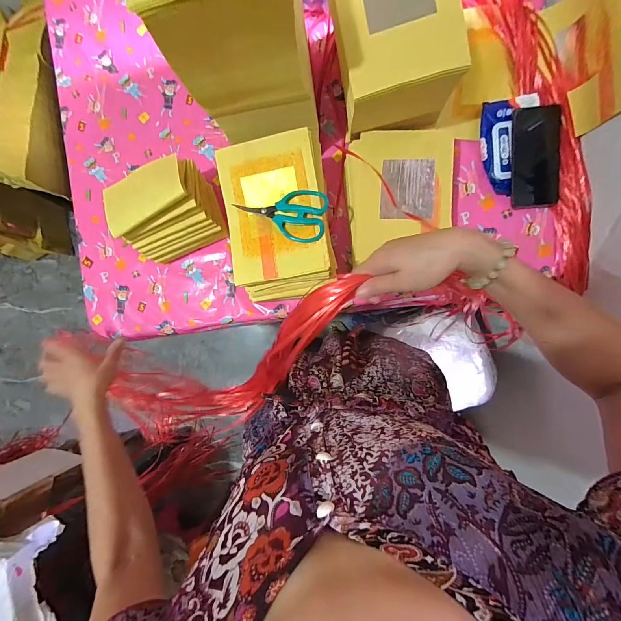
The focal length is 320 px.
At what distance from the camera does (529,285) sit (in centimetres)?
30.3

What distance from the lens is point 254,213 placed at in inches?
20.68

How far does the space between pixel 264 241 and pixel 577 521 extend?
0.472 m

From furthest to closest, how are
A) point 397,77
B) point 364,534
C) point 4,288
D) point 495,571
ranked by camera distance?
point 4,288
point 397,77
point 364,534
point 495,571

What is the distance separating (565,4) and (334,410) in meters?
0.773

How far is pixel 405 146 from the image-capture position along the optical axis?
0.568 m

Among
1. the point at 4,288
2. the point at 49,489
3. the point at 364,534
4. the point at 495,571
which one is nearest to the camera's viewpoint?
the point at 495,571

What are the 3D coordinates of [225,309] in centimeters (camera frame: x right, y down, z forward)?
(-17.8, -0.1, 64.8)

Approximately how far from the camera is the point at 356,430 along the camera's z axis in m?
0.291

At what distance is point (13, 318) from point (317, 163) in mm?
1793

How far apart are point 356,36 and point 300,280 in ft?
1.152

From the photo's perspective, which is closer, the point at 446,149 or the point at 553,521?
the point at 553,521

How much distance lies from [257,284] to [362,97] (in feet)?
1.025

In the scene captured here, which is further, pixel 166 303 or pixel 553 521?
pixel 166 303

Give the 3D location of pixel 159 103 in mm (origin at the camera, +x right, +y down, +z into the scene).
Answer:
(-316, -431, 664)

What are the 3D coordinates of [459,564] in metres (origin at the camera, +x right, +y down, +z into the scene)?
(0.080, 0.137, 0.168)

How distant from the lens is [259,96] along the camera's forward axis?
0.468 meters

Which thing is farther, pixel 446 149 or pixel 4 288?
pixel 4 288

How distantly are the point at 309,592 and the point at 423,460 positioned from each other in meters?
0.108

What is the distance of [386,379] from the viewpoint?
0.452 m

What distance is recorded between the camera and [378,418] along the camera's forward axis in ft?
0.984

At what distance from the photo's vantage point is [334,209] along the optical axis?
634 mm

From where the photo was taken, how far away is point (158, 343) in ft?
4.568
